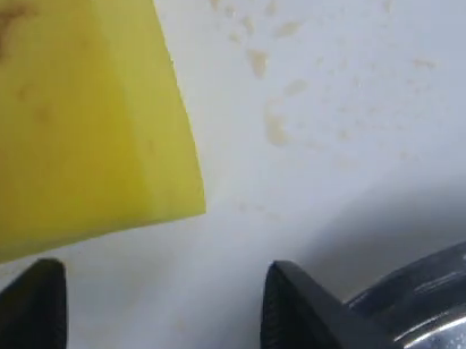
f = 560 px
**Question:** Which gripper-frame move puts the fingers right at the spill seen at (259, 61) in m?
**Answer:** 0.03 m to the right, 0.04 m up, 0.09 m forward

